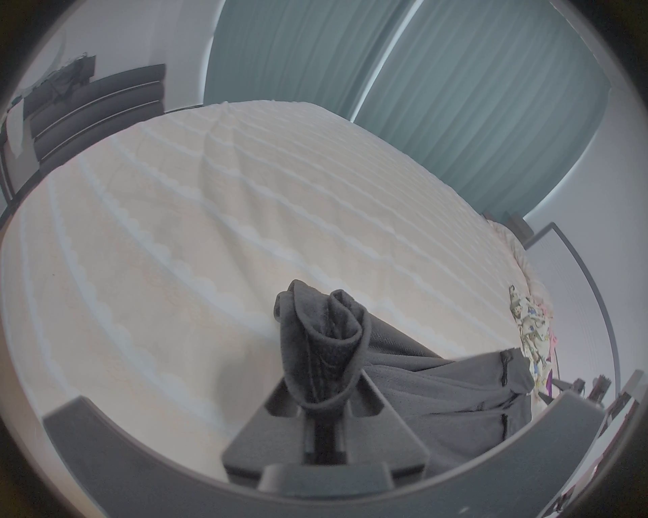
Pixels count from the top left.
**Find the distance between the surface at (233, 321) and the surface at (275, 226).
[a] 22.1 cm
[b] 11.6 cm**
[b]

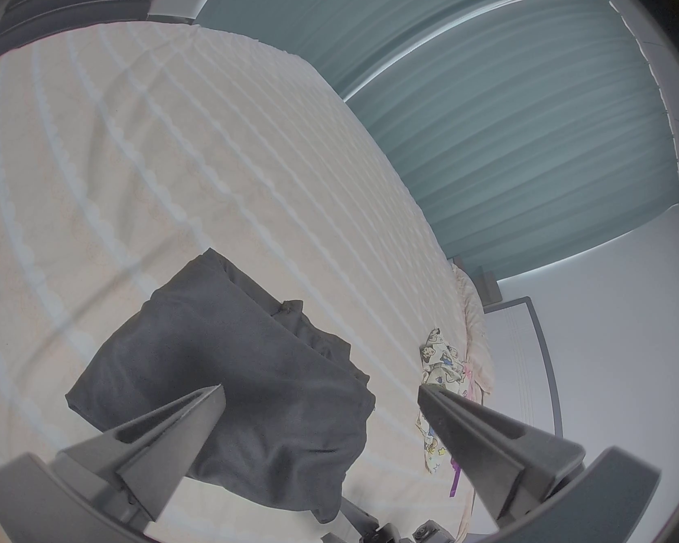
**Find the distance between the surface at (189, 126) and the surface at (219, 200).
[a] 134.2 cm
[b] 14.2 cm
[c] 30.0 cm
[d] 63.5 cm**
[b]

